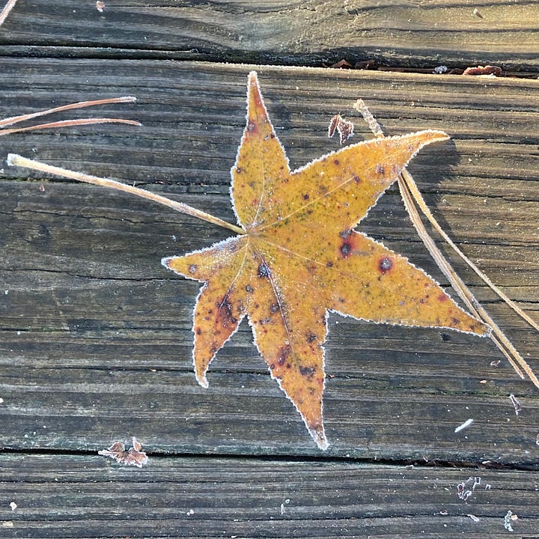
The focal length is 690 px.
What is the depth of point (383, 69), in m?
0.26
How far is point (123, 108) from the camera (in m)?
0.25
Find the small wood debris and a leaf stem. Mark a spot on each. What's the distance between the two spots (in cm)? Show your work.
Small wood debris: at (125, 454), depth ≈ 26.1 cm
Leaf stem: at (120, 187), depth ≈ 24.0 cm
Difference across the image ≈ 9.8 cm
Depth difference = 26.1 - 24.0 = 2.1 cm
Distance = √(difference across the image² + depth difference²) = √(9.8² + 2.1²) = 10.0 cm
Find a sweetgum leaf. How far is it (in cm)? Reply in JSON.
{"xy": [307, 257], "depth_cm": 24.3}
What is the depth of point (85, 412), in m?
0.26
